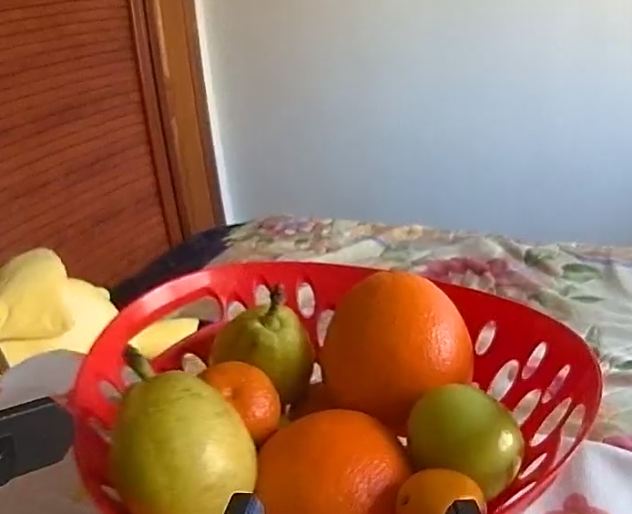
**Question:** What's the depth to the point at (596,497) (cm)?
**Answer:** 25.5

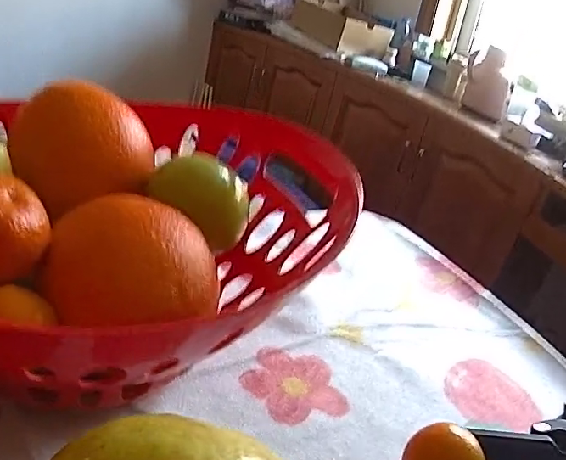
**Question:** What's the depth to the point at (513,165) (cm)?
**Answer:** 126.6

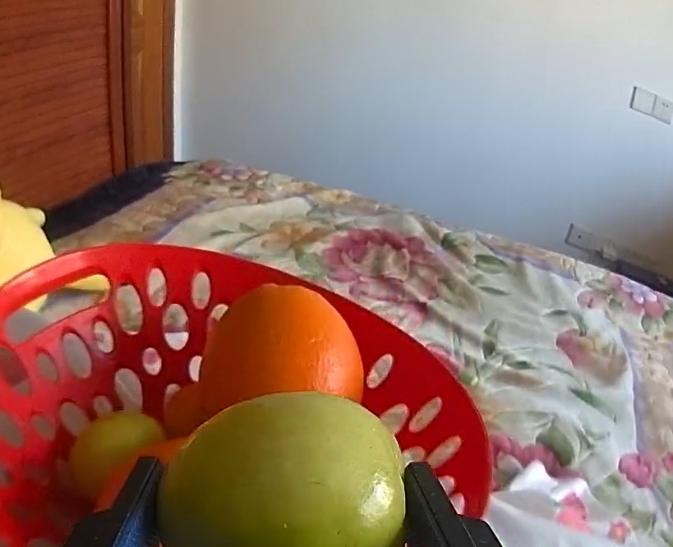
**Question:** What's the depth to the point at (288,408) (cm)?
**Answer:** 10.2

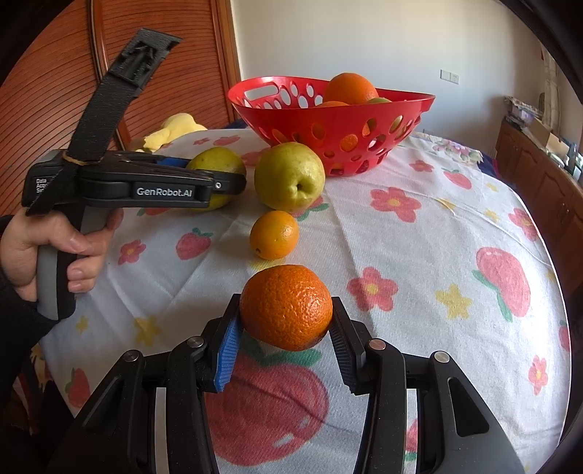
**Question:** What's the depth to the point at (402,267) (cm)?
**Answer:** 14.9

